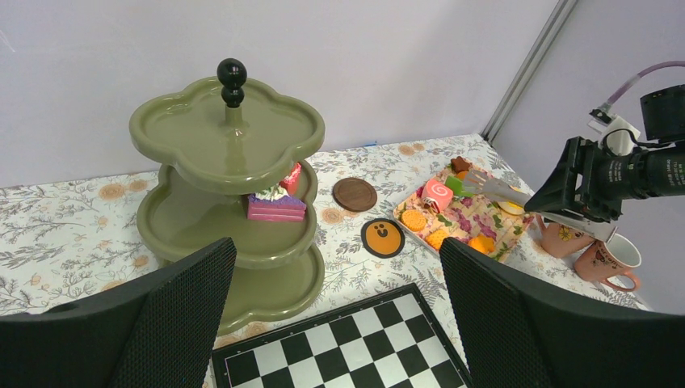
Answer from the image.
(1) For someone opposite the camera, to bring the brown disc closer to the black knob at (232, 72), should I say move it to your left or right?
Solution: right
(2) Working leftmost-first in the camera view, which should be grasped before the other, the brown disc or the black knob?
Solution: the black knob
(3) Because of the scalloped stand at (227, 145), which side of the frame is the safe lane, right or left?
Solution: right
